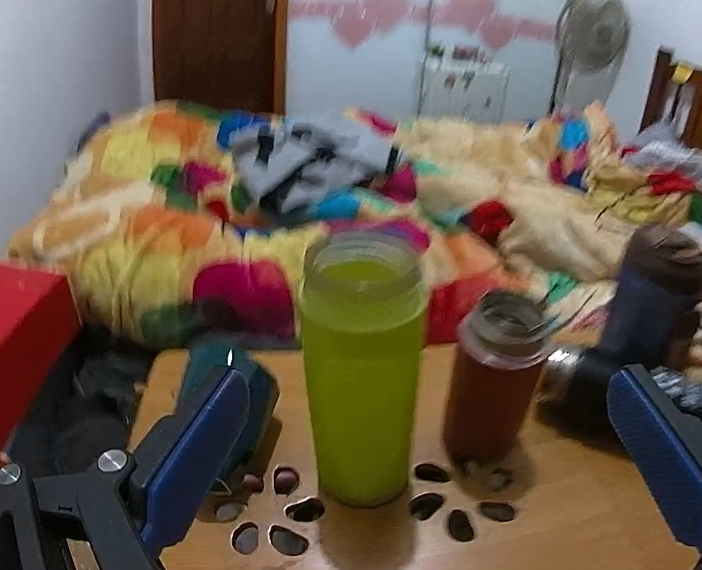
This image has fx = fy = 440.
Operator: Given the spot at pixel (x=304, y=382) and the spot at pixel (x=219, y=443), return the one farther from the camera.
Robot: The spot at pixel (x=304, y=382).
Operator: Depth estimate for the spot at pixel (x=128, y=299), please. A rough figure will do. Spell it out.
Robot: Twenty-one inches.
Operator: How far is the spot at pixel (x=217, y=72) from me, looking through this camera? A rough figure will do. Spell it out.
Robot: Ninety-five inches.
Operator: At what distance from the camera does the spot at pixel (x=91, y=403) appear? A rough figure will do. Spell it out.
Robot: Nineteen inches.
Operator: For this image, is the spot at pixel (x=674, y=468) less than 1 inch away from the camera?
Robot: No.
